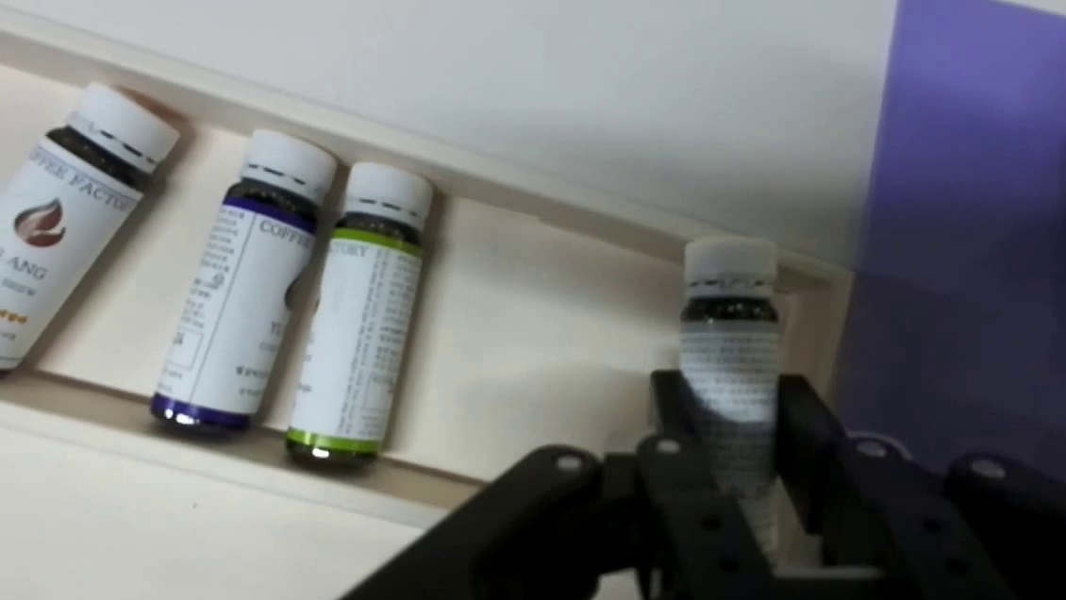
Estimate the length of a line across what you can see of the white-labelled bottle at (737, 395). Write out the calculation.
Physical size ≈ 1.9 cm
Endpoints: (693, 394), (777, 397)
Size in pixels = √((777 - 693)² + (397 - 394)²) = 84 px
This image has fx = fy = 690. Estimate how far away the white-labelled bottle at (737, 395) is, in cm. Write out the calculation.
Distance from the camera = focal length · physical size / size in pixels = 690 · 1.9 / 84 = 15.6 cm
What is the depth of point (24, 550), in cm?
18.5
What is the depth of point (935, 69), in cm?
22.2
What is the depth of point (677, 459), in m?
0.124
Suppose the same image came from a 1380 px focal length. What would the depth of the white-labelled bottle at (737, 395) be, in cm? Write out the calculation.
Distance from the camera = focal length · physical size / size in pixels = 1380 · 1.9 / 84 = 31.2 cm
